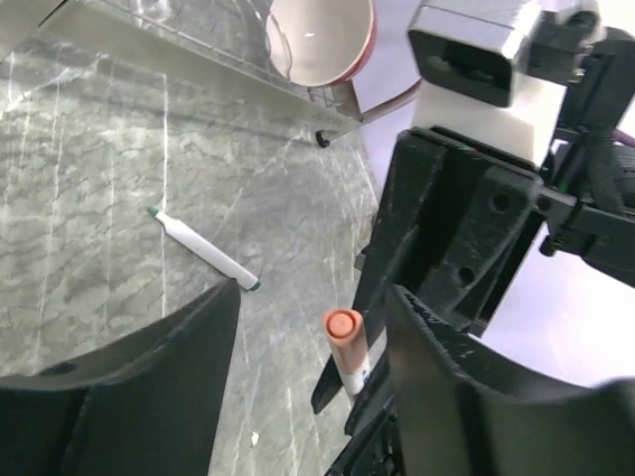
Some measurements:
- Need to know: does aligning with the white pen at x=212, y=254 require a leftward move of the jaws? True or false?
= True
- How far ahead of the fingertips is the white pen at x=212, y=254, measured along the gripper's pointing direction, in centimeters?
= 12
